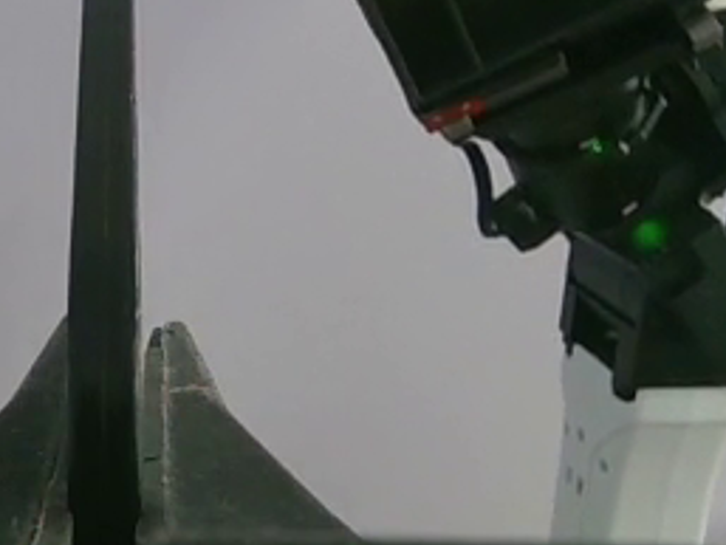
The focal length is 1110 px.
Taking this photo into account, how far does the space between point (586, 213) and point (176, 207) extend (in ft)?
1.169

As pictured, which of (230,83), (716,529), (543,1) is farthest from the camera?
(716,529)

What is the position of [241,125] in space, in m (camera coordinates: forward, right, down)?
(0.728, -0.081, -0.098)

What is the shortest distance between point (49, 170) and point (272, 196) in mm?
150

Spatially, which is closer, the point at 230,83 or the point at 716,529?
the point at 230,83

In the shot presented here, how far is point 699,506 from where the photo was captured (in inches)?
19.64

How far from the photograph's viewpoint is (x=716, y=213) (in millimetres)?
457

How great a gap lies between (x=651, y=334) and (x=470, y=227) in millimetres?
327

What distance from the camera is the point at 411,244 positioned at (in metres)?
0.770

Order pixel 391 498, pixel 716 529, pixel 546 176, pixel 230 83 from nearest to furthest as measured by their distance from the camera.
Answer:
pixel 546 176 → pixel 230 83 → pixel 391 498 → pixel 716 529

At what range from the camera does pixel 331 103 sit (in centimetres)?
73.8

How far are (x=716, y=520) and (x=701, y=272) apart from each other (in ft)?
1.548

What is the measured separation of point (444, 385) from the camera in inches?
31.40

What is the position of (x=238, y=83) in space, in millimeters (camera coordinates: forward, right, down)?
(722, -82, -125)

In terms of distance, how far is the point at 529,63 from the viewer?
0.358 meters

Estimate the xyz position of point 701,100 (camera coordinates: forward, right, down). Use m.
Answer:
(0.419, 0.120, -0.063)

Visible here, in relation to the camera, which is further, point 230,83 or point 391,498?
point 391,498

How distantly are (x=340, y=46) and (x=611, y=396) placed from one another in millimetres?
340

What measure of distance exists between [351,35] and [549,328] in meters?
0.247

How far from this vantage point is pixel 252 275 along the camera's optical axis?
0.751 meters

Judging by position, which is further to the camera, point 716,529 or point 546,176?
point 716,529

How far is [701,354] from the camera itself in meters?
0.462

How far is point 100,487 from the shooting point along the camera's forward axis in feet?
0.287
